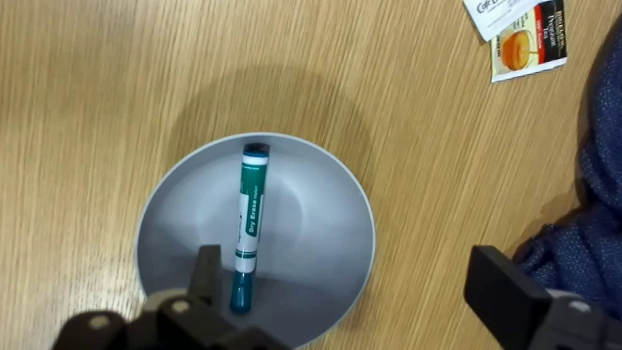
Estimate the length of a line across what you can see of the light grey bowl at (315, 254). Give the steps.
Physical size ≈ 16.3 cm
Edge pixels: (154, 191), (370, 269)
Apparent size = √((370 - 154)² + (269 - 191)²) = 230 px
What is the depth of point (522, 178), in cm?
40.0
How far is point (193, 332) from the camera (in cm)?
10.4
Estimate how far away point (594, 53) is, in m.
0.38
